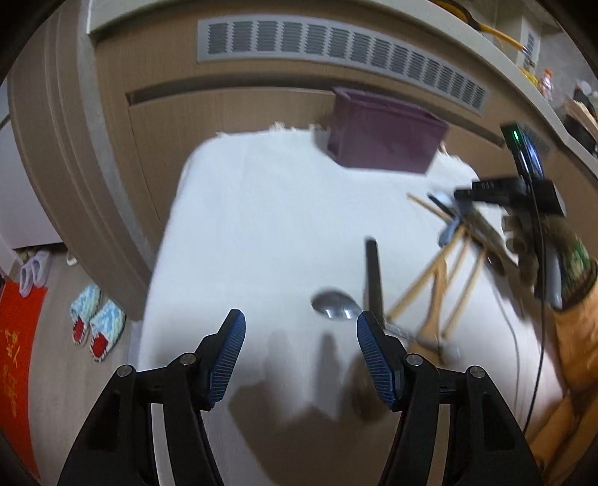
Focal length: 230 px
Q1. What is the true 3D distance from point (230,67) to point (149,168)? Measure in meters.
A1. 0.252m

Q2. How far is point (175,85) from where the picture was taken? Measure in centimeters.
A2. 26.6cm

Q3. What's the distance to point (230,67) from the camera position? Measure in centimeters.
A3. 26.4cm

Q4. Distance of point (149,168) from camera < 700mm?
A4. yes

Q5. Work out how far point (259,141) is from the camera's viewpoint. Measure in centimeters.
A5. 34.4cm

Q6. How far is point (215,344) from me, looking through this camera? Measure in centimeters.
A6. 8.4cm

